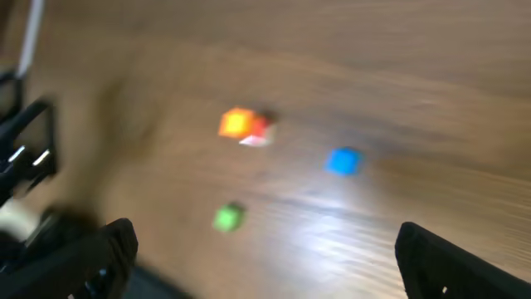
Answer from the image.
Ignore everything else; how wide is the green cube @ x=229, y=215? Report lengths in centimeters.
around 3.5 centimeters
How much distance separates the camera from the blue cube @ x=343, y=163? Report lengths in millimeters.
around 311 millimeters
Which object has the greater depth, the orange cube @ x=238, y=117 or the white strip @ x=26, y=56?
the white strip
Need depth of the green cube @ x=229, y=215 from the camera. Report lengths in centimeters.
around 37.0 centimeters
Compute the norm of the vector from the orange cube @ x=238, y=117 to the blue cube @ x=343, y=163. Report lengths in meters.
around 0.134 meters
